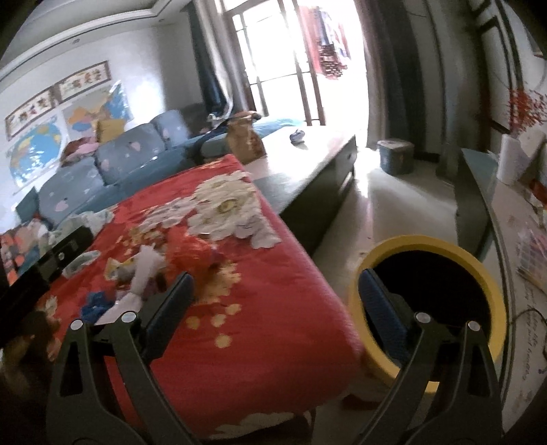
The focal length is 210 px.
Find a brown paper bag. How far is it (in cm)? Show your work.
Pixel: (243, 142)
Endpoints: (228, 147), (256, 133)
Size in pixels = √((256 − 228)² + (147 − 133)²) = 31 px
Real size ≈ 16.6 cm
Depth = focal length × real size / size in pixels = 210 × 16.6 / 31 = 112.5 cm
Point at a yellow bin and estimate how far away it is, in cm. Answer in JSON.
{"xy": [439, 278], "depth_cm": 27.6}
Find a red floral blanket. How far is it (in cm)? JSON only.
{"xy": [268, 340], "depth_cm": 17.3}
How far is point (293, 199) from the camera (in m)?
0.695
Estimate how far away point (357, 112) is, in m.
2.235
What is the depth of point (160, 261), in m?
0.253
